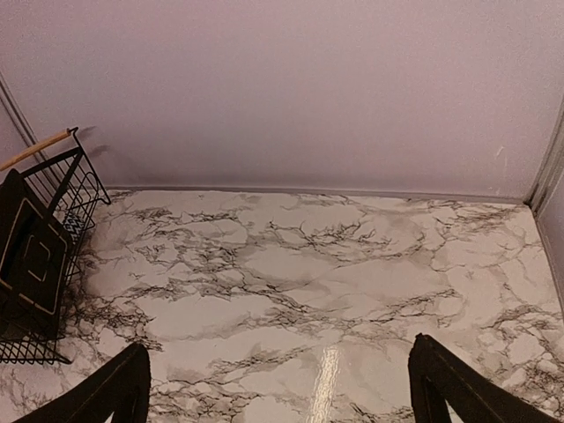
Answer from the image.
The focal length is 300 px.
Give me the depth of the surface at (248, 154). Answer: 53.9 cm
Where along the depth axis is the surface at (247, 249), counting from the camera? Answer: 47.2 cm
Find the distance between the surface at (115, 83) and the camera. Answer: 48.5 cm
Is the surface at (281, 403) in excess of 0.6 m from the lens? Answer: No
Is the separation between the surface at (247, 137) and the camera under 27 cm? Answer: No
